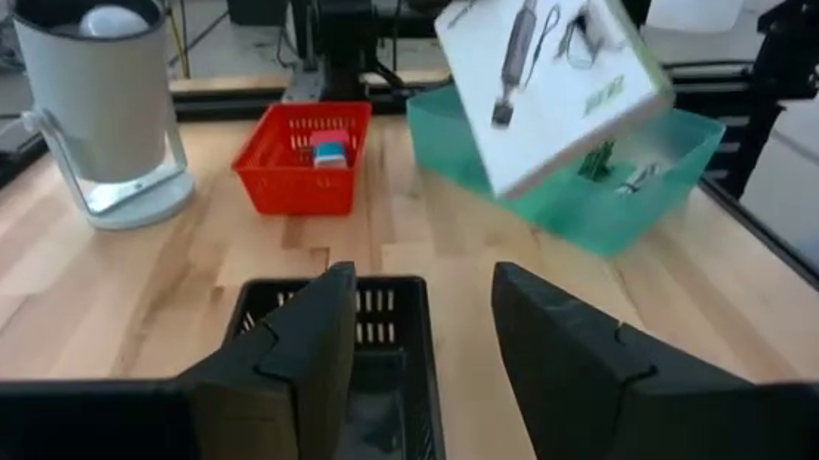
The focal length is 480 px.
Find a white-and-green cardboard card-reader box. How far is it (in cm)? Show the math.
Position in the image: (560, 77)
Endpoints: (461, 95), (619, 2)
Span in the image = √((619 - 461)² + (95 - 2)²) = 183 px
Real span ≈ 7.9 cm
Depth = focal length × real span / span in the image = 480 × 7.9 / 183 = 20.7 cm
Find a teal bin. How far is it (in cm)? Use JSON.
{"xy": [576, 207], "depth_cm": 38.3}
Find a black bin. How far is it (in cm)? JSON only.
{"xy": [393, 431], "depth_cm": 26.2}
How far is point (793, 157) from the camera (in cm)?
208.7
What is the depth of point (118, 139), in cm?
40.1
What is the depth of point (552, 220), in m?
0.41
